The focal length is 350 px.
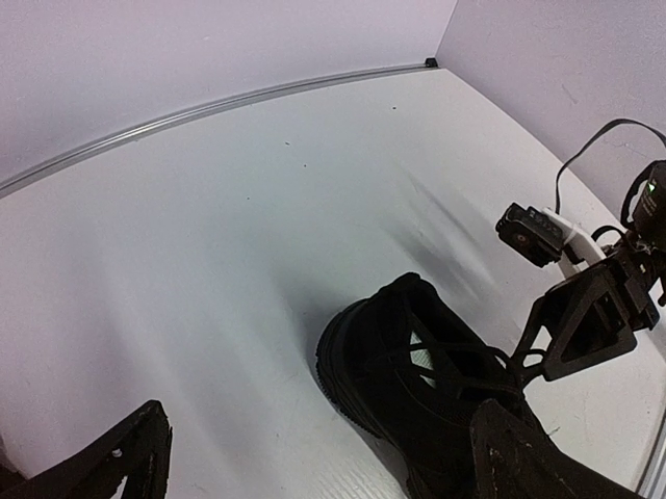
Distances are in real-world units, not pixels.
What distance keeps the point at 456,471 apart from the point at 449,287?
0.198 meters

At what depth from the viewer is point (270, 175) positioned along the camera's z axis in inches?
15.25

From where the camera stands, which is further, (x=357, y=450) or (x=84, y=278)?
(x=84, y=278)

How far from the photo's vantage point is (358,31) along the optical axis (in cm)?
53.4

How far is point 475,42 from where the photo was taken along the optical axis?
618mm

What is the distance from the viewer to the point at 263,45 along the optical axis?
45.2 cm

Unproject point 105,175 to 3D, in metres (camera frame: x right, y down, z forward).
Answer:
(-0.249, -0.077, 0.347)

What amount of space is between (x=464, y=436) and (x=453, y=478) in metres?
0.035

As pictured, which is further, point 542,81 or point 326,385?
point 542,81

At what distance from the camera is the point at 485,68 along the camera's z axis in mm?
629

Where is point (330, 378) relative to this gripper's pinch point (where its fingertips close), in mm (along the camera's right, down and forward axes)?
(4, 48, 154)

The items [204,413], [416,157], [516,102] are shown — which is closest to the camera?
[204,413]

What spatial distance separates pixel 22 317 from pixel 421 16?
0.776 meters

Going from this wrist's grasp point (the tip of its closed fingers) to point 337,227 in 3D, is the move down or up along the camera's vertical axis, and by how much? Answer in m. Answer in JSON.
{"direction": "up", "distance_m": 0.068}

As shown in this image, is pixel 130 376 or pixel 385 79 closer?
pixel 130 376

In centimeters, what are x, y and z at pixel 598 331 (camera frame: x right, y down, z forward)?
(18.9, 6.1, 18.8)

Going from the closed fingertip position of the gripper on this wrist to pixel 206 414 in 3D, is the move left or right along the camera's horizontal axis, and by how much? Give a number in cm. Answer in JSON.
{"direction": "left", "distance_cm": 8.8}

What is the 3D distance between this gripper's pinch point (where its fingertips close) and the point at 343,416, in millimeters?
180

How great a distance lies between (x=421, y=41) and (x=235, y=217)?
0.581 meters

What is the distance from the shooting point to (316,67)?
0.547 metres

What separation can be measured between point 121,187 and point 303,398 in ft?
0.938

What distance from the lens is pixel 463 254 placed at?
0.373 m

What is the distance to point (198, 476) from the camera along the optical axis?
0.206 meters

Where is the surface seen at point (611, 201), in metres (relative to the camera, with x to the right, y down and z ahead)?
(0.542, -0.079, 0.515)

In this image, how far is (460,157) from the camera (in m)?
0.480

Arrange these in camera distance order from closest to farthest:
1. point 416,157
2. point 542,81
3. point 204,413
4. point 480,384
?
1. point 480,384
2. point 204,413
3. point 416,157
4. point 542,81

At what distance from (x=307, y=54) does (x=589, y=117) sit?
519 mm
